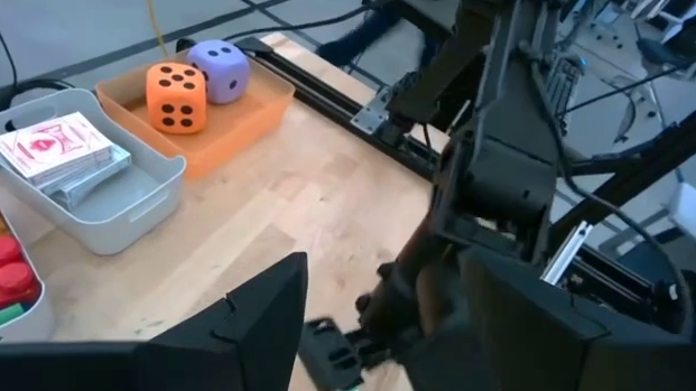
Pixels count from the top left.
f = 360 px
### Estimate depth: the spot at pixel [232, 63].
about 61.3 cm

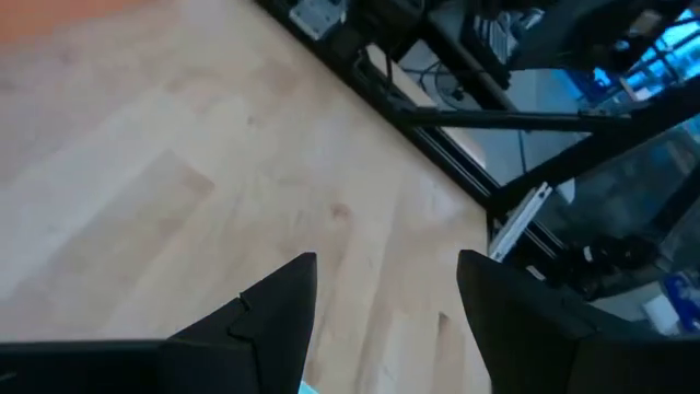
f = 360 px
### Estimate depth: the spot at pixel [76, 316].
about 20.5 cm

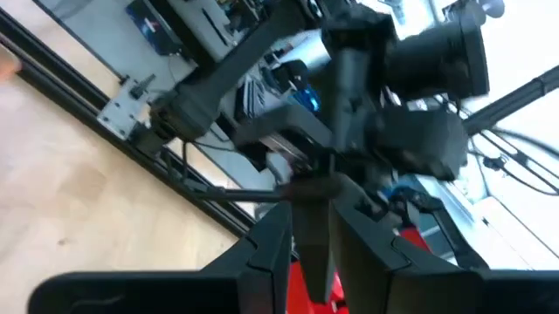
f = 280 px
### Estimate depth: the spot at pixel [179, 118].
about 45.0 cm

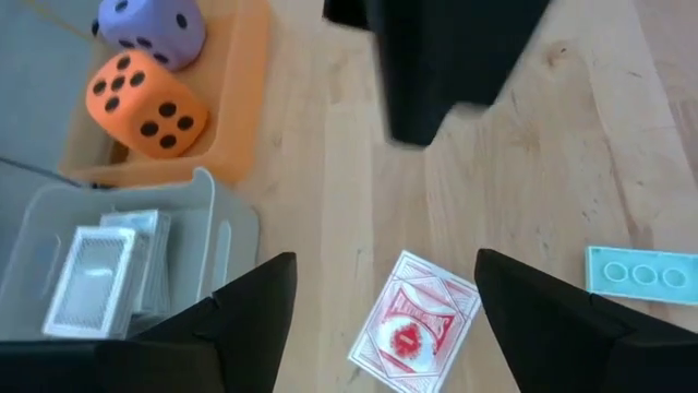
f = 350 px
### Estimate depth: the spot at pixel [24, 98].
about 201.9 cm

